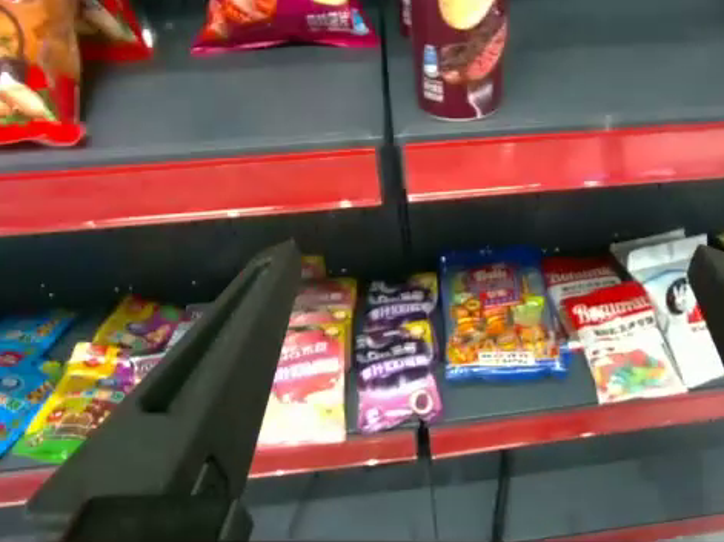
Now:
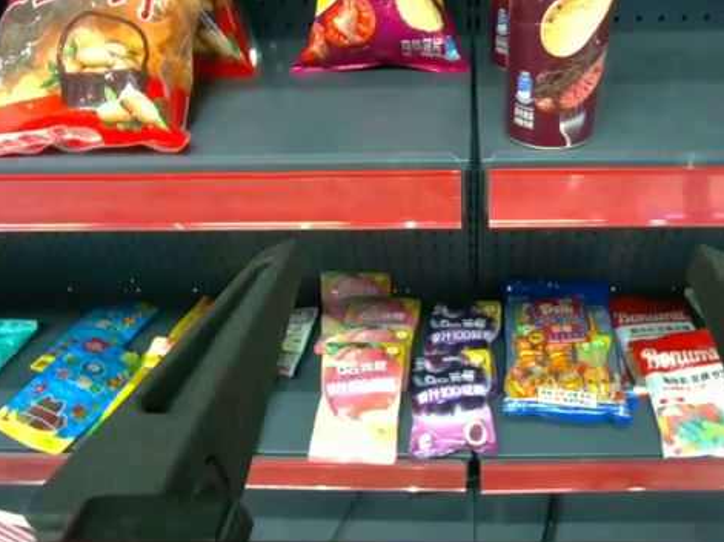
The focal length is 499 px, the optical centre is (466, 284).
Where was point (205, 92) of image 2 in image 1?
[96, 79]
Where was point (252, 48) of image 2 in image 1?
[146, 28]
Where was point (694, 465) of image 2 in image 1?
[628, 408]
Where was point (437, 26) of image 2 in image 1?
[342, 0]
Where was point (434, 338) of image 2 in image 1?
[373, 315]
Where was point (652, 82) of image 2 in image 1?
[558, 48]
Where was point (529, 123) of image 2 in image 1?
[439, 96]
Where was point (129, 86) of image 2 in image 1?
[6, 77]
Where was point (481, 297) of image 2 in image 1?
[416, 269]
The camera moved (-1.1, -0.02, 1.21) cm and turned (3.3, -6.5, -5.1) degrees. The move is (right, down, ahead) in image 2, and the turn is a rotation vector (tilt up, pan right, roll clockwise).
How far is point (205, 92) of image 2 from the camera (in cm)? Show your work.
Match in image 1: (96, 79)
Lens distortion: small
Corrected for the turn = (96, 79) rotated by (-3.3, 6.5, 5.1) degrees = (200, 98)
Parallax in y = 98 − 92 = 6 px, too small to triangulate
Depth by eye ≈ 44.4 cm
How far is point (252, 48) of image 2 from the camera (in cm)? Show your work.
Match in image 1: (146, 28)
Lens distortion: small
Corrected for the turn = (146, 28) rotated by (-3.3, 6.5, 5.1) degrees = (248, 55)
Parallax in y = 55 − 48 = 7 px, too small to triangulate
Depth by eye ≈ 48.7 cm
